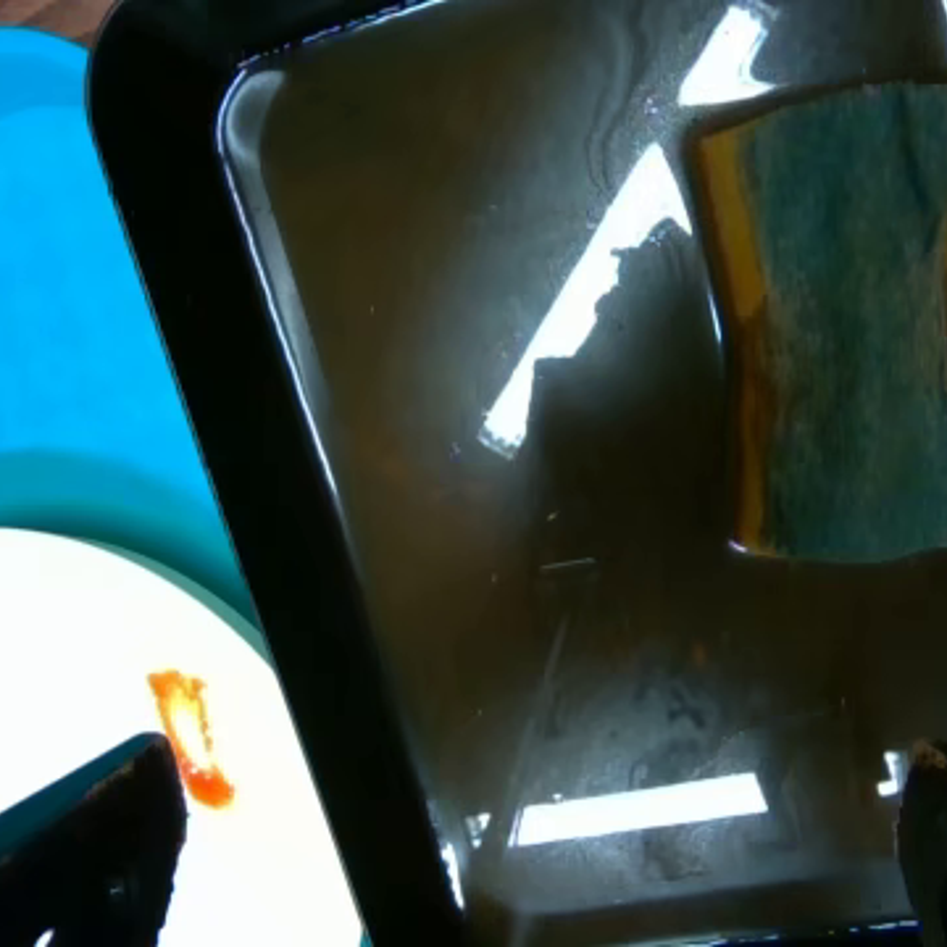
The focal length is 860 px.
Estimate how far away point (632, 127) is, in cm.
19.6
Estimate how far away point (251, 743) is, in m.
0.244
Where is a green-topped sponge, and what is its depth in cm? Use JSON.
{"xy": [840, 174], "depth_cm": 16.5}
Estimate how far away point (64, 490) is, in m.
0.241
